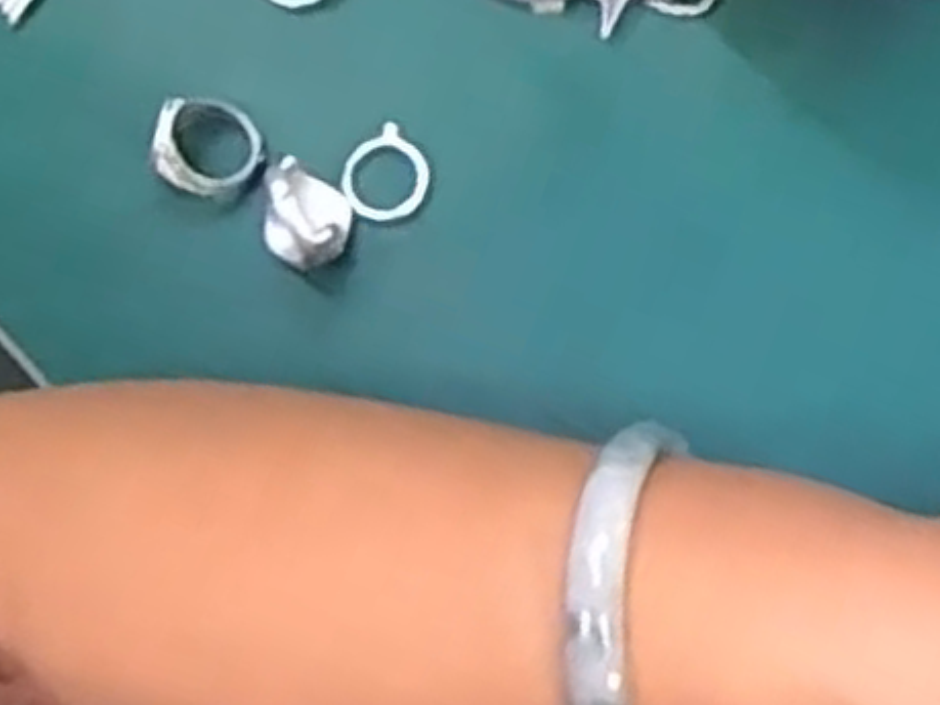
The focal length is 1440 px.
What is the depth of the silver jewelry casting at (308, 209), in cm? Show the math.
Opposite edges: (293, 159), (294, 271)
Actual size ≈ 2.5 cm
Size in the image = √((294 − 293)² + (271 − 159)²) = 112 px
Depth = focal length × actual size ÷ size in the image = 1440 × 2.5 ÷ 112 = 32.1 cm
